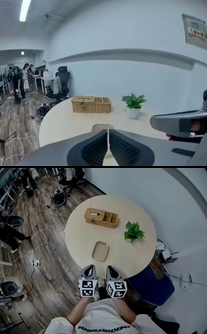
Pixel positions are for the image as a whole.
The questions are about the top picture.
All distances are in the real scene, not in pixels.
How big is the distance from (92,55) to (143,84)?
1246 millimetres

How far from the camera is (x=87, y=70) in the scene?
1.73 metres

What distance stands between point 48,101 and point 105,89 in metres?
2.21

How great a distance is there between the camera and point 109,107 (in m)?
0.51

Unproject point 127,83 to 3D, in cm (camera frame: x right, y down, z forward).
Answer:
(41.9, 0.1, 122.7)

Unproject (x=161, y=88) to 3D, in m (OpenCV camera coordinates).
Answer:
(0.908, 0.054, 0.917)

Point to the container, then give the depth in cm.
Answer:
(102, 127), 31.6 cm

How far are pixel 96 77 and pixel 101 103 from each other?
1.13m

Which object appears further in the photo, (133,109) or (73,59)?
(73,59)

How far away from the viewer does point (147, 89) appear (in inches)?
40.74

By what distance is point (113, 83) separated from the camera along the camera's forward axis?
1.38 metres

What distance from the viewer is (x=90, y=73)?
1.68 meters

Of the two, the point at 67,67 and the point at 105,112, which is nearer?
the point at 105,112

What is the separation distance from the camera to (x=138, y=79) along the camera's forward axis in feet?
3.65

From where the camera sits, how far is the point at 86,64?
1.73 metres

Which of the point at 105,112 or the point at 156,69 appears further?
the point at 156,69

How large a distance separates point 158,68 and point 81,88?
1792 mm

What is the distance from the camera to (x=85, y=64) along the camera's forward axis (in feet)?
5.77
